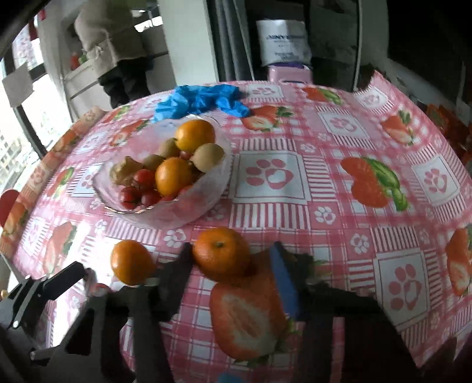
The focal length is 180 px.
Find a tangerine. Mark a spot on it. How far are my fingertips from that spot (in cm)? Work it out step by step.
Where the fingertips would meet: pixel (233, 251), depth ≈ 12.9 cm
Tangerine: pixel (221, 253), depth ≈ 10.5 cm
Ahead = object depth - fingertip depth = 10.5 - 12.9 = -2.4 cm
Right of the fingertips ≈ -0.7 cm
Down from the fingertips ≈ -0.6 cm
Distance = √(ahead² + right² + down²) = √((-2.4)² + (-0.7)² + (-0.6)²) = 2.6 cm
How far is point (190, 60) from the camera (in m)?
0.824
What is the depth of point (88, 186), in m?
0.209
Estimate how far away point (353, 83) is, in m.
1.044
